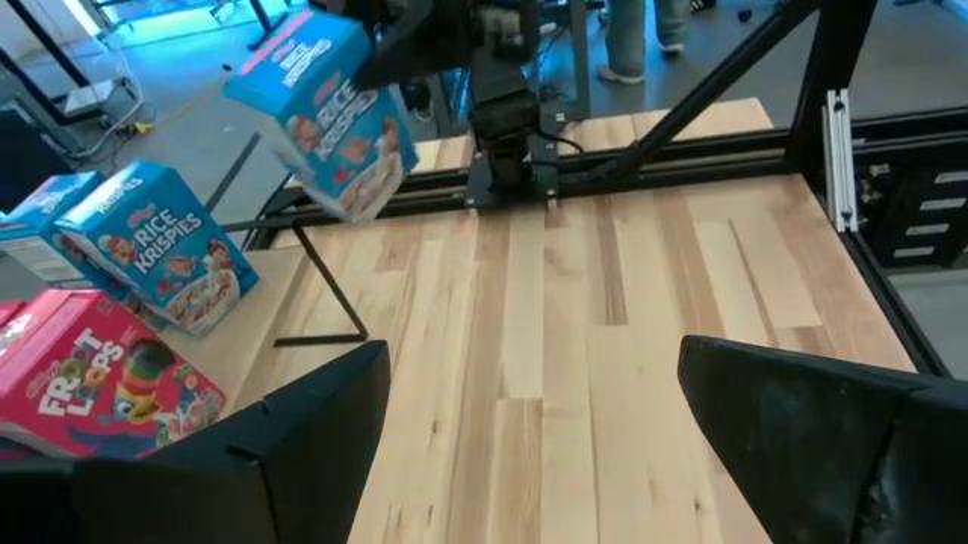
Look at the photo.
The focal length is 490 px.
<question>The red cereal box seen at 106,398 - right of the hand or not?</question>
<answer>No.</answer>
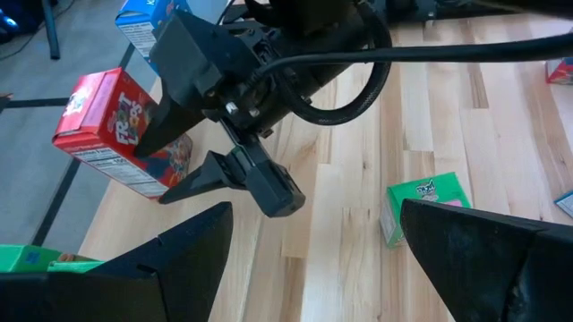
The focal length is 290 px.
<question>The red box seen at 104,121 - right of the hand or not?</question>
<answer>No.</answer>
